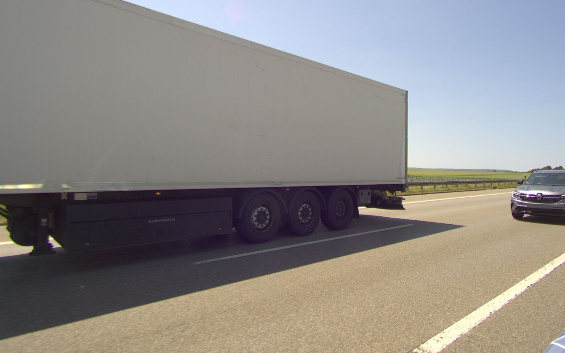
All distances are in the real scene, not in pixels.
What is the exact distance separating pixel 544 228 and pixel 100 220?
10687 millimetres

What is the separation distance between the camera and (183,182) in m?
6.00

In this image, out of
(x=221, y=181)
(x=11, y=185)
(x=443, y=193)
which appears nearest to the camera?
(x=11, y=185)

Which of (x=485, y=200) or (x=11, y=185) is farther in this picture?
(x=485, y=200)

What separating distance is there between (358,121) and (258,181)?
3.70m

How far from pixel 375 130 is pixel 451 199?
11.3 metres

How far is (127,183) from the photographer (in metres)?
5.41

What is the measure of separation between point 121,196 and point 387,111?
753cm

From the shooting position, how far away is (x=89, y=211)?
551 cm

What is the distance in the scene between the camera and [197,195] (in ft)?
21.3

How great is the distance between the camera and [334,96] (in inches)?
339

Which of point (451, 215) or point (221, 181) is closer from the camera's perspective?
point (221, 181)

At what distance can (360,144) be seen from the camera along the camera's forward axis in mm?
9366

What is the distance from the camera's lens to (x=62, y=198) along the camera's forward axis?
528 centimetres

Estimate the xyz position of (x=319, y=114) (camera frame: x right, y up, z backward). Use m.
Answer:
(0.89, 1.43, -8.32)

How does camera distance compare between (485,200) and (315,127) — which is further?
(485,200)

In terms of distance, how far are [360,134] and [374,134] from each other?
2.10ft

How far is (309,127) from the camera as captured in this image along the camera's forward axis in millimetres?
8100

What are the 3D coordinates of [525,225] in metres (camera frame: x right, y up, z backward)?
(6.80, -1.32, -9.73)

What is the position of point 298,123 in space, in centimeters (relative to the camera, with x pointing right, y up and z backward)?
(36, 116, -786)

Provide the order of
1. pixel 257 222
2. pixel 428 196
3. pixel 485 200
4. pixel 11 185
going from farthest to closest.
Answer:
pixel 428 196
pixel 485 200
pixel 257 222
pixel 11 185

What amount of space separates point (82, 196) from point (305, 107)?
482cm

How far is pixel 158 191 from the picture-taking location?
6.20m
